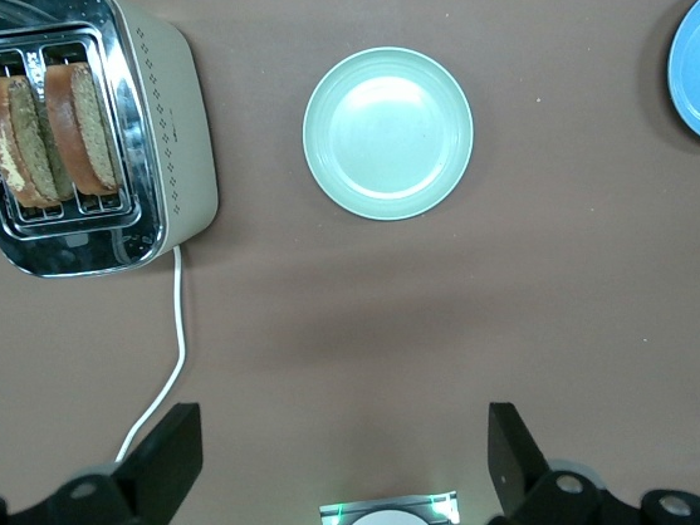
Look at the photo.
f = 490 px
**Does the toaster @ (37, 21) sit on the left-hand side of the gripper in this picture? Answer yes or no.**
yes

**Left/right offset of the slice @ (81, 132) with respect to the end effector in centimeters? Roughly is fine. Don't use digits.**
twenty-two centimetres to the left

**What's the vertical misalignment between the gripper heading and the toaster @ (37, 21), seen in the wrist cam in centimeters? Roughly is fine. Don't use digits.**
twenty-one centimetres up

